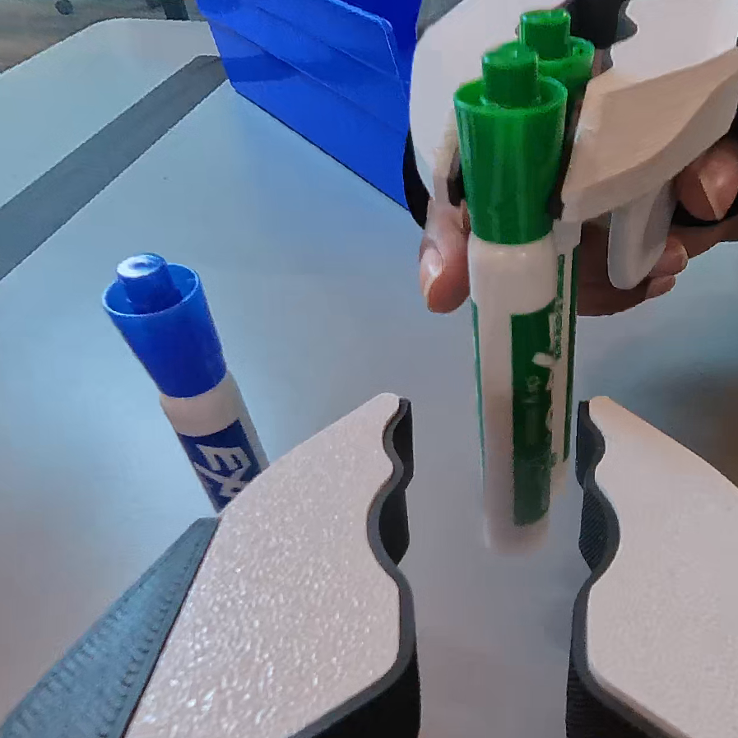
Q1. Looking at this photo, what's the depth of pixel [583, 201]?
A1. That's 112 millimetres.

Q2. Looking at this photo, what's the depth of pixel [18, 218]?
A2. That's 445 millimetres.

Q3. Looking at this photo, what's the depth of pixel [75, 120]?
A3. That's 554 millimetres.

